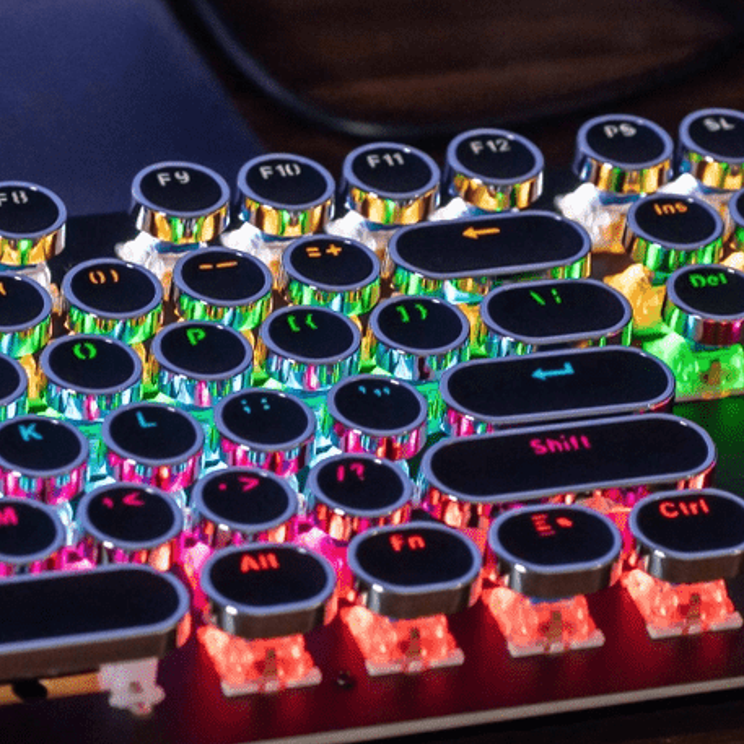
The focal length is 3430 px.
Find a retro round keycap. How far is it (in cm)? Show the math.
Pixel: (552, 316)
Edge pixels: (479, 321), (630, 310)
Size in the image = √((630 - 479)² + (321 - 310)²) = 151 px
Real size ≈ 2.6 cm
Depth = focal length · real size / size in the image = 3430 · 2.6 / 151 = 59.1 cm
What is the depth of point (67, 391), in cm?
56.5
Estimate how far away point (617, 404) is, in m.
0.572
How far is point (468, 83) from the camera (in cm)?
72.8
